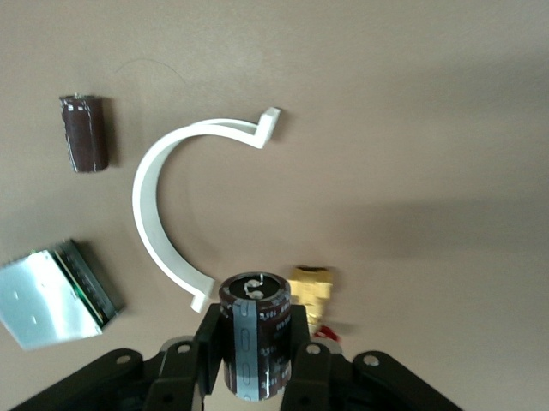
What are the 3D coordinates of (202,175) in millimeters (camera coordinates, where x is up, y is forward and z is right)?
(29, 286, -64)

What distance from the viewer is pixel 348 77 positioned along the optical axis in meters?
0.232

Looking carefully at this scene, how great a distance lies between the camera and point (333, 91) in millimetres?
238

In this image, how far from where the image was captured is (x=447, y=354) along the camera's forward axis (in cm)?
29.7

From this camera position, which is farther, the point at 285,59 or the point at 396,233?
the point at 396,233

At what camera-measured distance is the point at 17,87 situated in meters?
0.297

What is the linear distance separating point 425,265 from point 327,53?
0.181 metres

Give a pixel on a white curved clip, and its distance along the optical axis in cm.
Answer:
(148,209), 29.9 cm

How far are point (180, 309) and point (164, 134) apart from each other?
18.5 cm

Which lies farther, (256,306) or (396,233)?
(396,233)

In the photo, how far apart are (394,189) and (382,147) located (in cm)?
3.4

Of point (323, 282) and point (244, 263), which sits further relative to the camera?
point (244, 263)

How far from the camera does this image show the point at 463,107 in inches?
8.77

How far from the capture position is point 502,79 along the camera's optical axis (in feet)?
0.696

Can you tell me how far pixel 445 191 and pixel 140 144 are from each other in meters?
0.252

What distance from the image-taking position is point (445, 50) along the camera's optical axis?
213mm

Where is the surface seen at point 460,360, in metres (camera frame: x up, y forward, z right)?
(-0.136, 0.296, 0.164)

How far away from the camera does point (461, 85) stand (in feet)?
0.716
